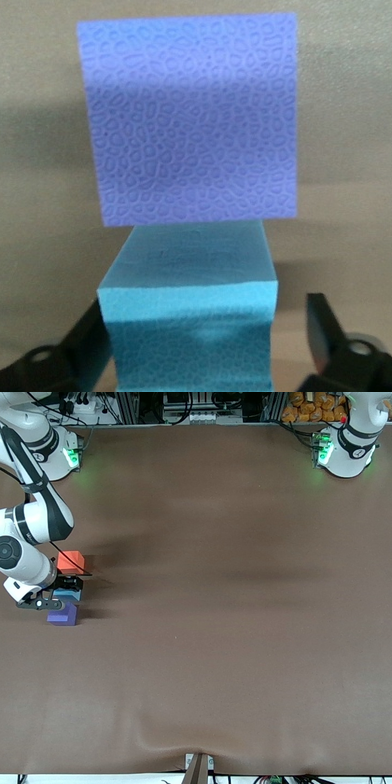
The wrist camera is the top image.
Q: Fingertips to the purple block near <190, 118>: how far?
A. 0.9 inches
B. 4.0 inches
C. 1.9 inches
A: B
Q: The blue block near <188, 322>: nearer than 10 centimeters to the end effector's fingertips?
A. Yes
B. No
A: A
